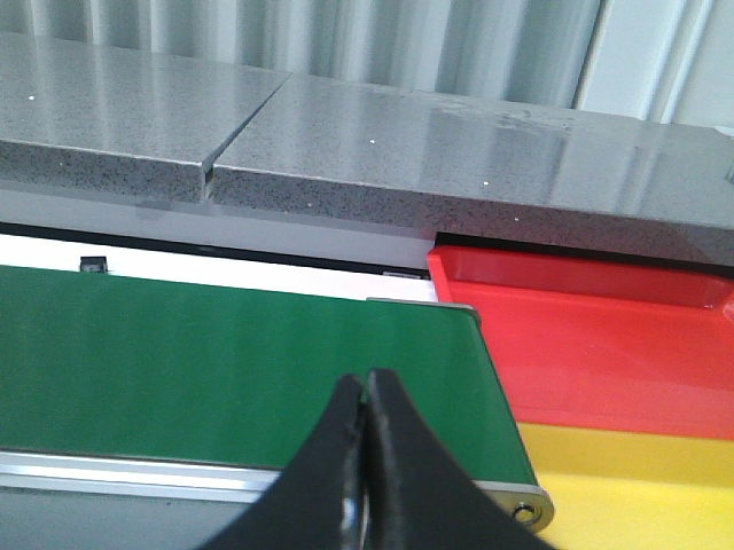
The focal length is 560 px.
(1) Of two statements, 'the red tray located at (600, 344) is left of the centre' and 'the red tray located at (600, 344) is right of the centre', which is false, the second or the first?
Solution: the first
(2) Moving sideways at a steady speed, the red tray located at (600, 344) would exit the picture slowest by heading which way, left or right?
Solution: left
